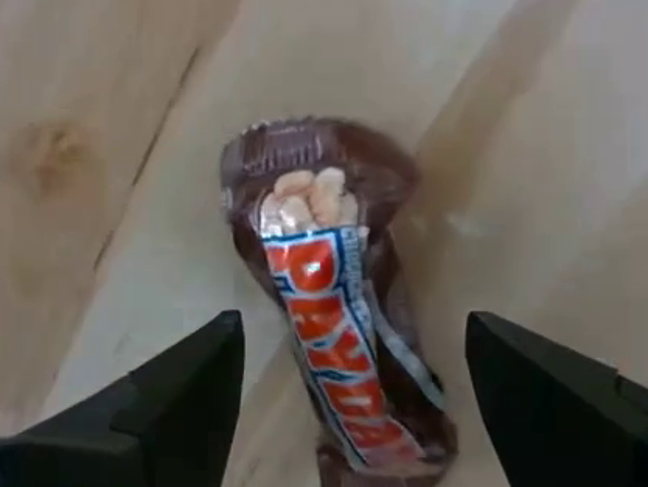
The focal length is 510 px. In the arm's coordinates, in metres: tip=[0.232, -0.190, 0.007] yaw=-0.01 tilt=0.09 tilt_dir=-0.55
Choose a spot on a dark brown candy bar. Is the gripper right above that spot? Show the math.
Dark brown candy bar: pixel (319, 178)
Spot straight below the gripper: (358, 332)
Gap right in the image ≈ -0.009 m
Gap up in the image ≈ 0.036 m
Image right, in the arm's axes = (cos(yaw), sin(yaw)) = (cos(-0.01), sin(-0.01)) = (1.000, -0.010)
Image up, in the arm's axes = (-sin(yaw), cos(yaw)) = (0.010, 1.000)
Move = gap right × image right + gap up × image up = -0.009 × (1.000, -0.010) + 0.036 × (0.010, 1.000) = (-0.009, 0.036) m
Goal = tip + move = (0.232, -0.190) + (-0.009, 0.036) = (0.223, -0.154) m
Distance to move = √((-0.009)² + 0.036²) = 0.037 m
Lined up (within 0.02 m)? 0.037 ≥ 0.02, so no
